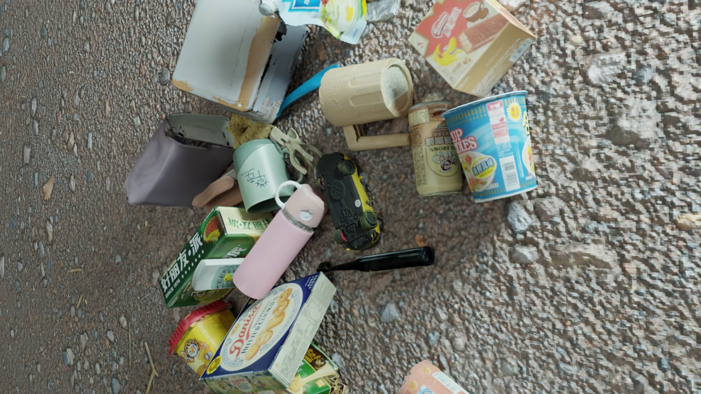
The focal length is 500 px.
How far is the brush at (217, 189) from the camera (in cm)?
91.6
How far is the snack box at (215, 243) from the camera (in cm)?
89.8
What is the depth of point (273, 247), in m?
0.767
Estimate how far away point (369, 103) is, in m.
0.654
